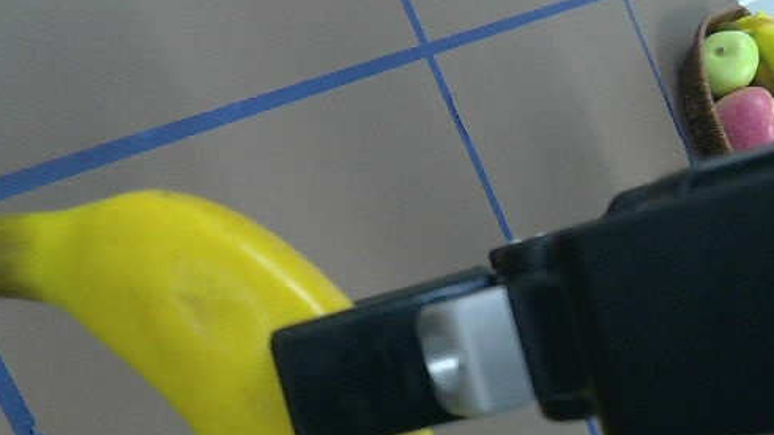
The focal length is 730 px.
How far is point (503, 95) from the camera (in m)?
0.61
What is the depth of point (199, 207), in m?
0.14
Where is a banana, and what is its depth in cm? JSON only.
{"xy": [185, 287], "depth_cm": 13.1}
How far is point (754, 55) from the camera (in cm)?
84.4
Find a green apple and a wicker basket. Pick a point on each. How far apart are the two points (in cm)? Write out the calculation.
Green apple: at (732, 51), depth ≈ 83.8 cm
Wicker basket: at (700, 106), depth ≈ 83.7 cm
Difference across the image ≈ 7.4 cm
Depth difference = 83.8 − 83.7 = 0.1 cm
Distance = √(difference across the image² + depth difference²) = √(7.4² + 0.1²) = 7.4 cm
